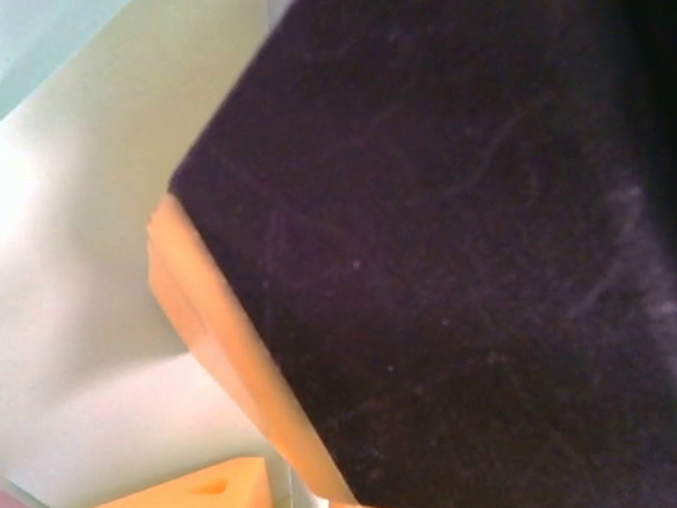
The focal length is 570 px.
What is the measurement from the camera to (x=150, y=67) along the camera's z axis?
8.4 centimetres

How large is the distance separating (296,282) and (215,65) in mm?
57

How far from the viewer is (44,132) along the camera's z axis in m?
0.07

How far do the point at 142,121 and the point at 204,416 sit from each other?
46 millimetres

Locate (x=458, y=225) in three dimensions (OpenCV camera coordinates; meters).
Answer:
(0.008, -0.002, 0.038)

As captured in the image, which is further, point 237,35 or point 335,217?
point 237,35

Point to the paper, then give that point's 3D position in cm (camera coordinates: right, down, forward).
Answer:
[55,289], at (-3.9, 0.5, 7.6)

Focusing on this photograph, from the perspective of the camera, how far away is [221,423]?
0.292ft

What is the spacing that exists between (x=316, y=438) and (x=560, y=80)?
1.41 inches

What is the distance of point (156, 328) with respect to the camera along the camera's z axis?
0.08 meters

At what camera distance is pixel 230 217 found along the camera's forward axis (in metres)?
0.04

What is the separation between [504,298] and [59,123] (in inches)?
2.60

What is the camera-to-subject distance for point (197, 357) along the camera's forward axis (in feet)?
0.27

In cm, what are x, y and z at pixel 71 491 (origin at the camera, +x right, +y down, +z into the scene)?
(-3.8, 3.4, 7.6)

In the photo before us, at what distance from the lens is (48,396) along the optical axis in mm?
75

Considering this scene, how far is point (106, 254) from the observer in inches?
3.14

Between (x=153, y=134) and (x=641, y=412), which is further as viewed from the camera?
(x=153, y=134)
